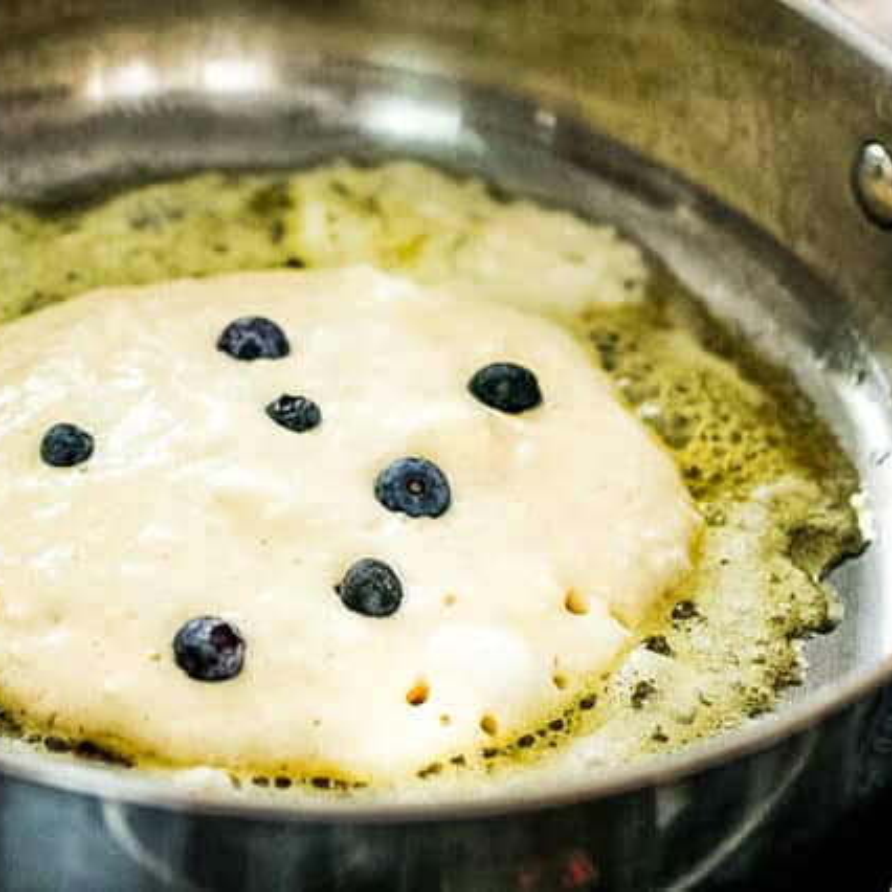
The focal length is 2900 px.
Depth reading at the pancake at <281, 524>?
A: 90 cm
B: 22 cm
C: 184 cm
D: 44 cm

D

For this image, determine the depth of the handle rivet at <878, 185>.
A: 71 cm
B: 49 cm

B

